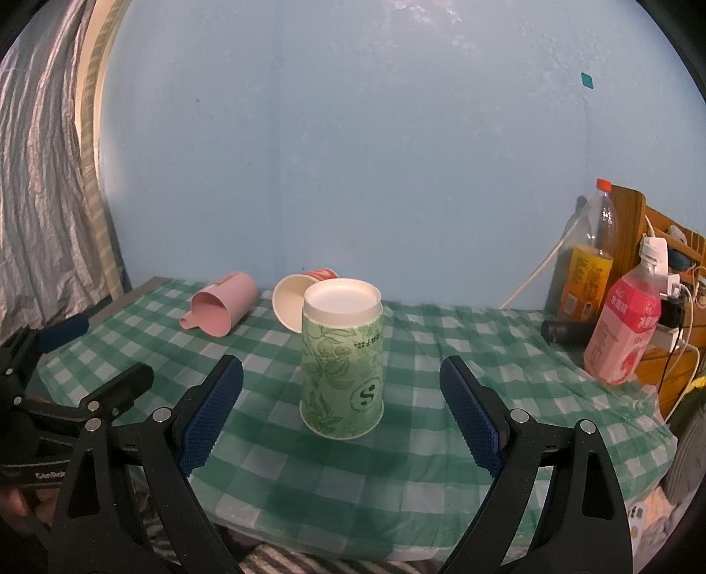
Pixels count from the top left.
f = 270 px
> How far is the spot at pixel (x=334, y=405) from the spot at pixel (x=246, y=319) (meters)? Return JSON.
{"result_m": 0.252}
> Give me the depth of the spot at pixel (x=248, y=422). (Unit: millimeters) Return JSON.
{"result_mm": 233}
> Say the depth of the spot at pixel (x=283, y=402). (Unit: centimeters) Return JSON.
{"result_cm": 26.2}
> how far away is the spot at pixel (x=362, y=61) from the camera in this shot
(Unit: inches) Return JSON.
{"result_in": 12.5}
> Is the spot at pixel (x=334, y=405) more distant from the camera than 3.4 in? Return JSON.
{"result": true}
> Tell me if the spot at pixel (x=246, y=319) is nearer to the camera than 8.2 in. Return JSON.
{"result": false}
